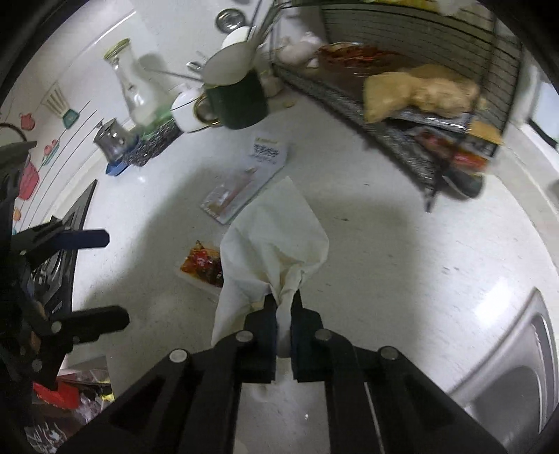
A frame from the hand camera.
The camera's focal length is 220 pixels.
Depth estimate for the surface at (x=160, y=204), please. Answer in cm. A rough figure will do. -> Maybe 26 cm.
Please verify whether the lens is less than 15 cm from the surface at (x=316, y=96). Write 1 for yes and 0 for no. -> 0
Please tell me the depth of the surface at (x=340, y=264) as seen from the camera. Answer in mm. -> Somewhere near 160 mm.
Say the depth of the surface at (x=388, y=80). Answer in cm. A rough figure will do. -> It's about 13 cm away.
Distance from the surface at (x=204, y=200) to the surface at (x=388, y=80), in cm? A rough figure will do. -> Estimated: 23 cm.
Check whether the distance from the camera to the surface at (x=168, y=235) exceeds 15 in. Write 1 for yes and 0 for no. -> 0
